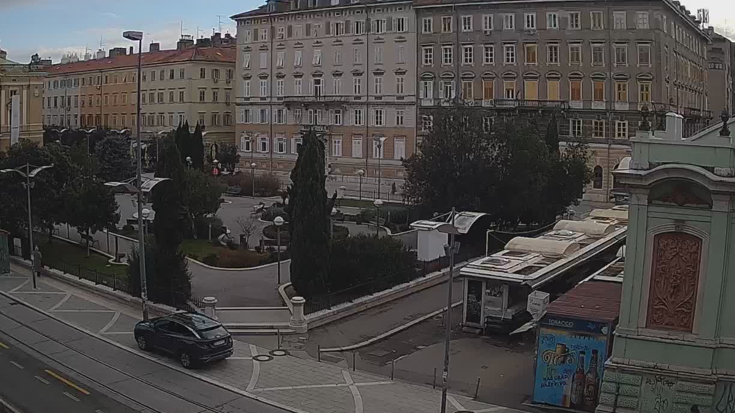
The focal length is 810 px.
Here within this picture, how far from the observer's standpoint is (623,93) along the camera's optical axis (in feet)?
219

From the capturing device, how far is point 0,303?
35.1 meters

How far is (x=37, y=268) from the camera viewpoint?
39419 mm

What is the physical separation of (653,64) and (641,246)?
161 feet

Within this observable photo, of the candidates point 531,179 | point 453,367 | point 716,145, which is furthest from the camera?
point 531,179

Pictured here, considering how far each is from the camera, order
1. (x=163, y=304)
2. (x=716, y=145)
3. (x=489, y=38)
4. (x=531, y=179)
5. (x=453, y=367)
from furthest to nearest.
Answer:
(x=489, y=38), (x=531, y=179), (x=163, y=304), (x=453, y=367), (x=716, y=145)

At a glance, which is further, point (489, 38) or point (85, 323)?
point (489, 38)

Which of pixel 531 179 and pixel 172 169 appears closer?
pixel 172 169

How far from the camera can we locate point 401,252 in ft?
126

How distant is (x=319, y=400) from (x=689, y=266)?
10.8 meters

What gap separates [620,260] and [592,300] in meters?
7.34

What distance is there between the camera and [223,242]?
4886 cm

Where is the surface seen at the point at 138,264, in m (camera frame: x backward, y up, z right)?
(-33.92, -2.43, -9.56)

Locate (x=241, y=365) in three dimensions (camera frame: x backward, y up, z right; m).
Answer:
(-26.61, -5.18, -4.11)

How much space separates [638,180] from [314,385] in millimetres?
11280

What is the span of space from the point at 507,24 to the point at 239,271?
4026cm

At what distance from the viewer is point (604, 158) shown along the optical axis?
6736 centimetres

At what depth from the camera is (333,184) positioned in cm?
7927

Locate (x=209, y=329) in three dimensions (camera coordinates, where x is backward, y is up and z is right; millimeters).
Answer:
(-26400, -3985, -5130)

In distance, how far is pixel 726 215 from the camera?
2048cm

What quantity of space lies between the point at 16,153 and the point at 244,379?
91.4 feet

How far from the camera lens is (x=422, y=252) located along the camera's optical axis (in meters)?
42.7
